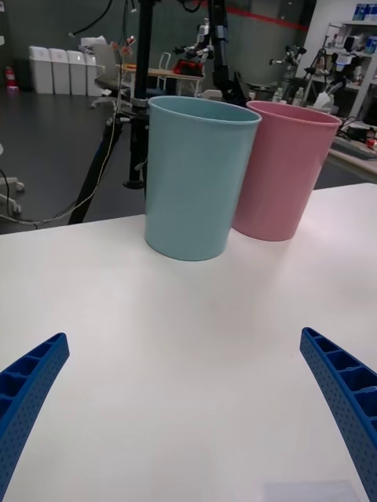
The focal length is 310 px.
[request] Would the light blue bin located at [196, 165] go between two walls 4.4 inches apart? Return a boolean.
[reply] false
[request] Tell me the actual length of the light blue bin located at [196, 165]. Report lengths in inches. A rough figure will do.
[reply] 10 inches end to end.
[request] Of the two, the pink bin located at [287, 155] and the light blue bin located at [196, 165], which one is farther back?
[reply] The pink bin is the more distant one.
